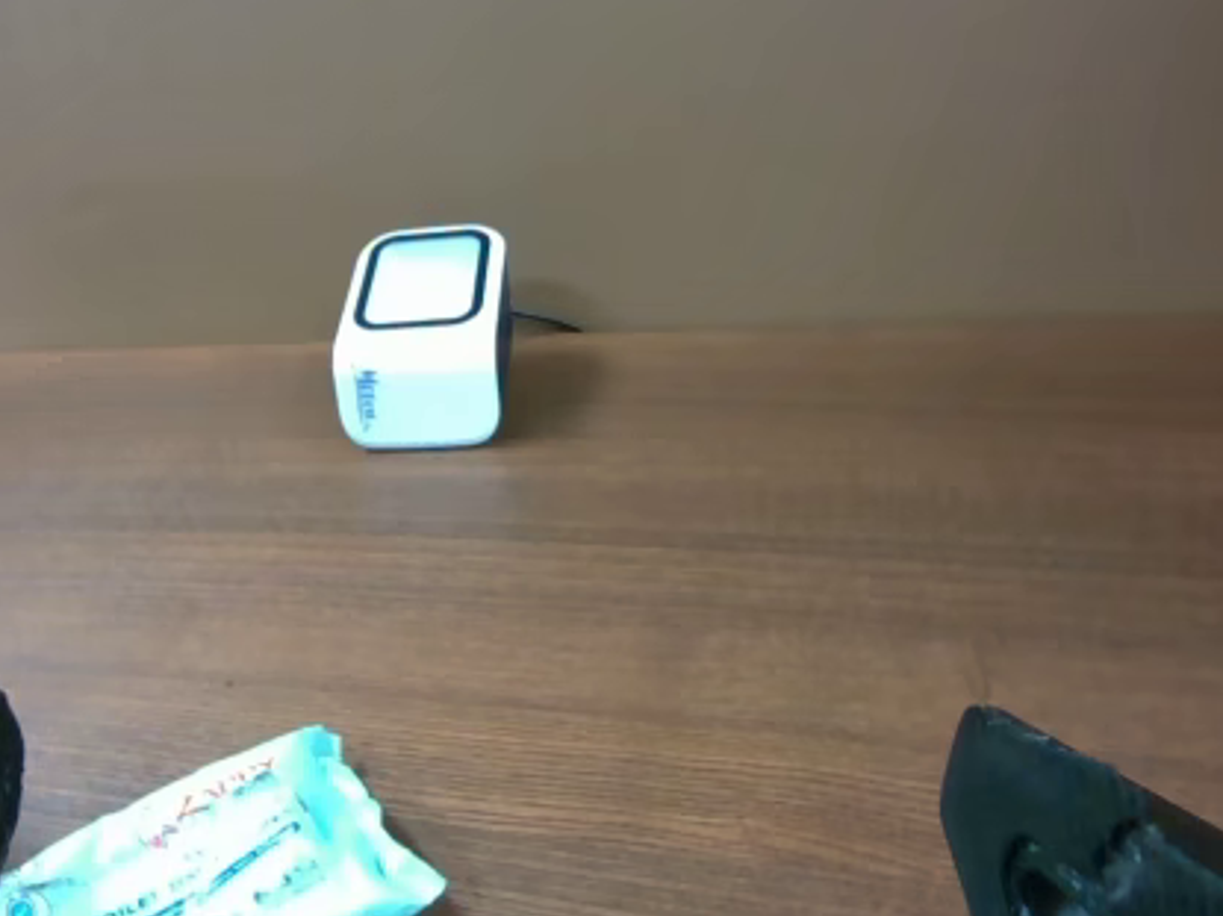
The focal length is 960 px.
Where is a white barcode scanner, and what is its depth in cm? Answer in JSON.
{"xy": [422, 340], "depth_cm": 50.2}
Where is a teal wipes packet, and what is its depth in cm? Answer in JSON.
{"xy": [251, 849], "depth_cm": 27.0}
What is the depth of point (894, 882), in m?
0.266
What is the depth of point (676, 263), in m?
0.596
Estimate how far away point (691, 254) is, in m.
0.591
